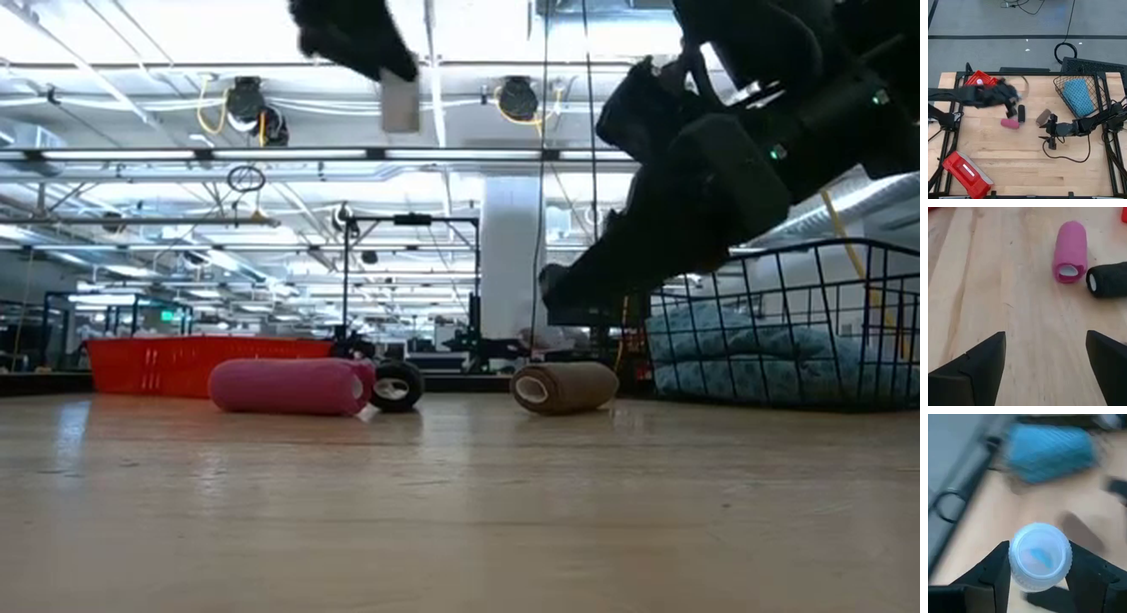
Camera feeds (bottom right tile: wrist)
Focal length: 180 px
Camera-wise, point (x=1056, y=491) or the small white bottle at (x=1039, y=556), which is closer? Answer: small white bottle at (x=1039, y=556)
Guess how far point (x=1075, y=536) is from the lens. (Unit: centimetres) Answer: 34.8
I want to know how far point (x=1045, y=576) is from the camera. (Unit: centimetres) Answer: 8.3
